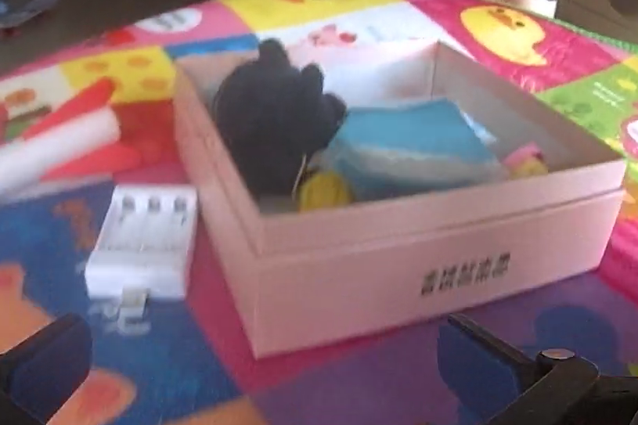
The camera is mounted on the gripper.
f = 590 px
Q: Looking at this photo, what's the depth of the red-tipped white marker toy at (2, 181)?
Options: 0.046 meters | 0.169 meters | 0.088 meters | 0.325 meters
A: 0.325 meters
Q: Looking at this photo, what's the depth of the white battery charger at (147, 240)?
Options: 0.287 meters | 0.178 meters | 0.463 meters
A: 0.287 meters
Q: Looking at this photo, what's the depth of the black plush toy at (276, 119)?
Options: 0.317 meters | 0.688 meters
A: 0.317 meters
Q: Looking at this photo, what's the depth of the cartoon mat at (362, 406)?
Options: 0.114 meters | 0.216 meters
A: 0.216 meters
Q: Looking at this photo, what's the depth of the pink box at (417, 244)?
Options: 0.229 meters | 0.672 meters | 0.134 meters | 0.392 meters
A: 0.229 meters
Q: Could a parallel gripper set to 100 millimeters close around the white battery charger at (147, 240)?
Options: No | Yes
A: Yes
